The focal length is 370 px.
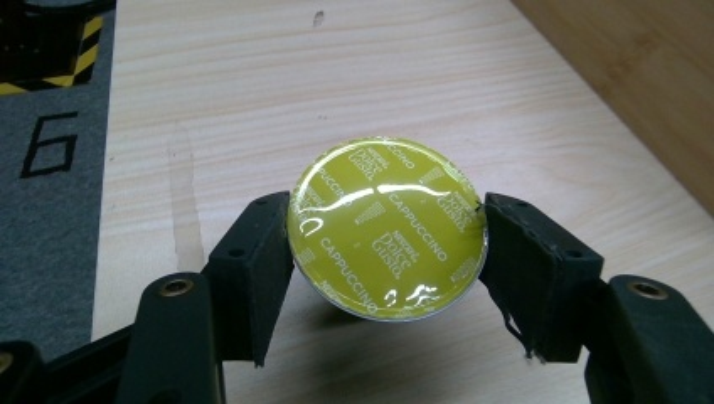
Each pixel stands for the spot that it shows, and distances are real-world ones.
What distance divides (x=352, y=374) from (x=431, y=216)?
0.06 meters

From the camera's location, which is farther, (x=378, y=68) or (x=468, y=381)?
(x=378, y=68)

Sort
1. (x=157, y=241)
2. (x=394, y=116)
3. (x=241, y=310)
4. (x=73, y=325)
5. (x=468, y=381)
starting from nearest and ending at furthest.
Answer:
(x=241, y=310) → (x=468, y=381) → (x=157, y=241) → (x=394, y=116) → (x=73, y=325)

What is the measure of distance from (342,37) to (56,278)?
2.818ft

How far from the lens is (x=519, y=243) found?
0.08 m

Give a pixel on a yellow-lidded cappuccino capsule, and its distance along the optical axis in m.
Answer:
[388, 228], 0.086 m

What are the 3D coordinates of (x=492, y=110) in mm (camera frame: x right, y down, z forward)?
(67, -46, 181)

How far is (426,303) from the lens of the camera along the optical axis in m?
0.08

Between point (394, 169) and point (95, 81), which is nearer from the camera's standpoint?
point (394, 169)

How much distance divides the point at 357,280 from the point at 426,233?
20 mm

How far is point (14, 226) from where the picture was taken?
810 mm

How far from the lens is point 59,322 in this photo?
70.7cm

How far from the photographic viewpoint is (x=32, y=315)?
27.97 inches

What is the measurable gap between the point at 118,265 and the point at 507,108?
183 millimetres

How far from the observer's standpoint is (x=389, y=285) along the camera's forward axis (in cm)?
8.0

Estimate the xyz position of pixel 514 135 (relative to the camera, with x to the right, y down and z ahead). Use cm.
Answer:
(7.4, -3.2, 17.2)

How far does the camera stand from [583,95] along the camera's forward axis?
188mm

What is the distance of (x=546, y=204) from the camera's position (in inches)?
6.01
